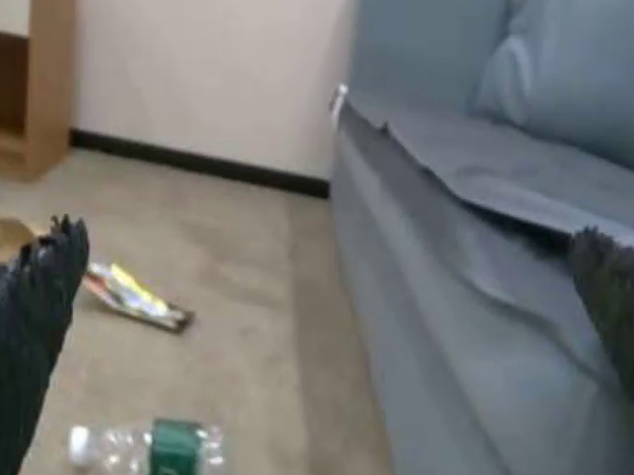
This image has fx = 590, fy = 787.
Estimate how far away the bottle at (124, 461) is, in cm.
68.4
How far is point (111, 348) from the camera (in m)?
0.94
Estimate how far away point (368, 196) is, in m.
1.05
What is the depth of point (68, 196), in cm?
151.0
